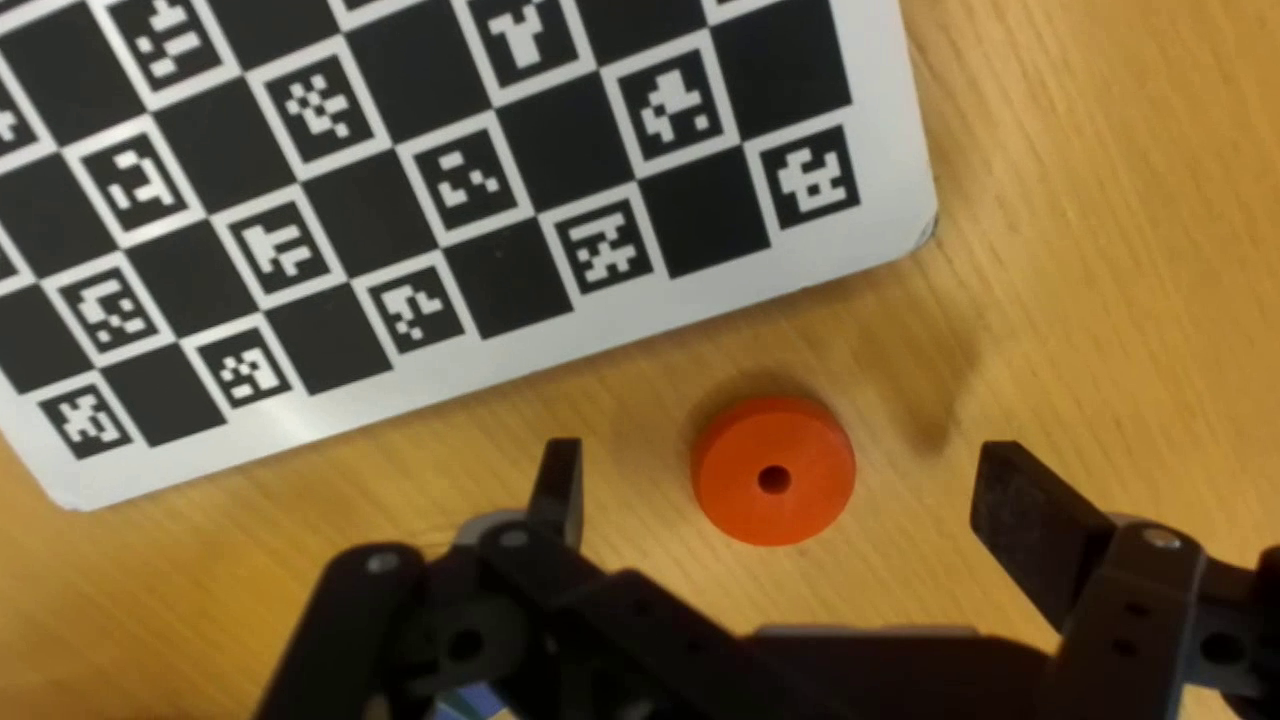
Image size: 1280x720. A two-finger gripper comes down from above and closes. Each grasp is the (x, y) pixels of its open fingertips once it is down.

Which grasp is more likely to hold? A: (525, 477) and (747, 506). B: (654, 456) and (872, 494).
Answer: B

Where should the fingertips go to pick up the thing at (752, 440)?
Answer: [[652, 504], [891, 419]]

